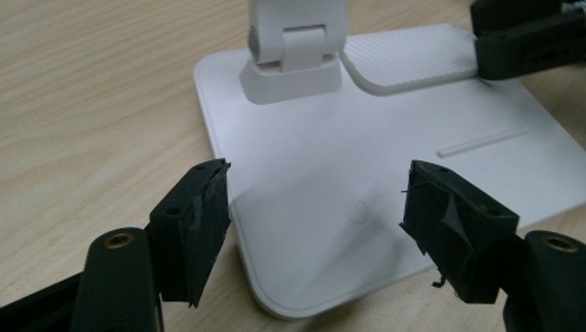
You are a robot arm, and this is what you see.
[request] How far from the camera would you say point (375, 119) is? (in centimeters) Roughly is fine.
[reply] The camera is 14 centimeters from point (375, 119).
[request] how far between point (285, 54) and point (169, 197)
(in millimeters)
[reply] Roughly 80 millimeters in a straight line.
